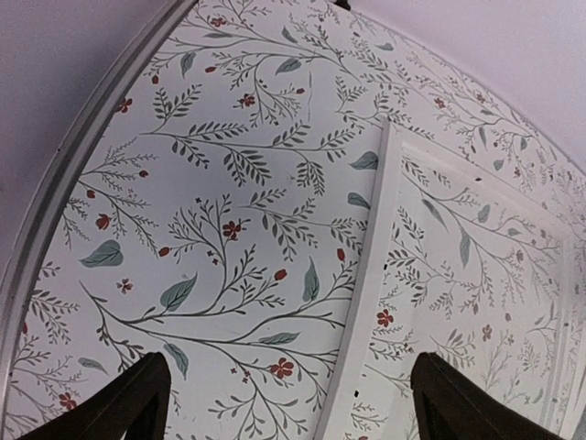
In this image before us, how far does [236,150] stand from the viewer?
24.0 cm

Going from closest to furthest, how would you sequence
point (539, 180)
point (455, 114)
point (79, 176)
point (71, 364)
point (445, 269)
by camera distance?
1. point (71, 364)
2. point (79, 176)
3. point (445, 269)
4. point (455, 114)
5. point (539, 180)

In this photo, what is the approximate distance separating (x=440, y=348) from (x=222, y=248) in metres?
0.21

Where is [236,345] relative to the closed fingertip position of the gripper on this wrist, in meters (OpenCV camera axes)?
(-0.037, 0.038, 0.108)

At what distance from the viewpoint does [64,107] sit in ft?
0.75

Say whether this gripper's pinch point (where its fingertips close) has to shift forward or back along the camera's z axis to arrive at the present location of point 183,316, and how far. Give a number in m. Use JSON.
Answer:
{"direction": "forward", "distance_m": 0.105}

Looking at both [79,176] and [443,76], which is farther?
[443,76]

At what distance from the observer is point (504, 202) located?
12.04 inches

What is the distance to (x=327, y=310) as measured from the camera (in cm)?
22.4

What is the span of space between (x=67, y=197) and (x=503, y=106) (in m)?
0.53

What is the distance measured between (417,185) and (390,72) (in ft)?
0.44

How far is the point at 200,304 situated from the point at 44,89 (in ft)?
0.73

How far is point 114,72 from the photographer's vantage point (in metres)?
0.27

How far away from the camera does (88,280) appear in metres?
0.19

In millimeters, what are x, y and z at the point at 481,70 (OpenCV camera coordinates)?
(276, -210, 360)

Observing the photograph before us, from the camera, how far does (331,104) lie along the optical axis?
275 mm

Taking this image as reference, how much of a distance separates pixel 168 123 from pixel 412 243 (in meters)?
0.23

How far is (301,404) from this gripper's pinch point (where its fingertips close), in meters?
0.14

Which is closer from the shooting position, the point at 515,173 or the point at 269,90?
the point at 269,90

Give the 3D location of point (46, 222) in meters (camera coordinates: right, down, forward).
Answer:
(-0.199, 0.006, 0.201)

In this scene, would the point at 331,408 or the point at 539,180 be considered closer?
the point at 331,408

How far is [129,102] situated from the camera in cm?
22.9

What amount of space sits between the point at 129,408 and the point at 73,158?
249 mm

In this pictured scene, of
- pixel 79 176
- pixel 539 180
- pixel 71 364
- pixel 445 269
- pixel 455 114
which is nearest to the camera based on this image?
pixel 71 364

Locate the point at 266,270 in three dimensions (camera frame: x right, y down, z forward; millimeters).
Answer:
(-17, 40, 221)

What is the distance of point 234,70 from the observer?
0.856 ft

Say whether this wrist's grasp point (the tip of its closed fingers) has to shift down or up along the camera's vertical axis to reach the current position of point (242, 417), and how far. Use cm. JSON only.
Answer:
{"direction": "down", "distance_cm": 9.1}
